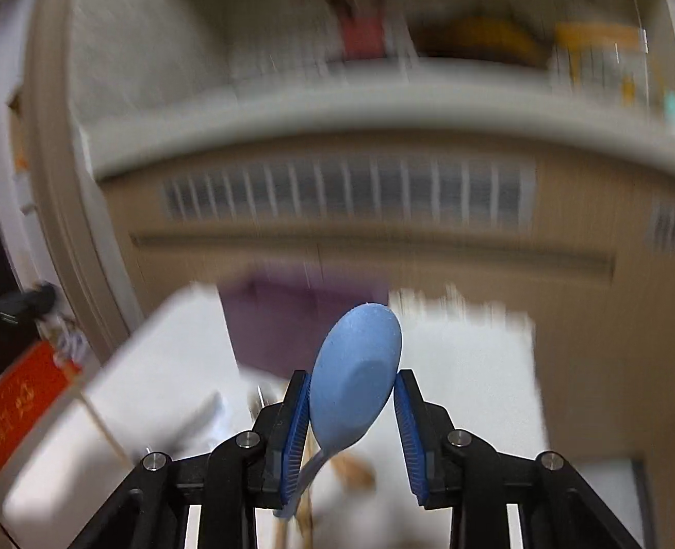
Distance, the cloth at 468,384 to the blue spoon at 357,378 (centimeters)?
About 28.5 centimeters.
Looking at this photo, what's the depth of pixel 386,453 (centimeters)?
About 26.3 centimeters.
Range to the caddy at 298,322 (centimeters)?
About 29.2 centimeters.
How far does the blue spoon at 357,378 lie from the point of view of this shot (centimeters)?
About 9.7 centimeters.
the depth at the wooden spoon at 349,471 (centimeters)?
About 24.5 centimeters.
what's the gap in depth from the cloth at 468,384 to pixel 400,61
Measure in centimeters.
About 42.8 centimeters.
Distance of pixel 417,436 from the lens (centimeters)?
About 7.8 centimeters.
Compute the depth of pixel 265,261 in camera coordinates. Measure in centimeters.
About 50.6 centimeters.
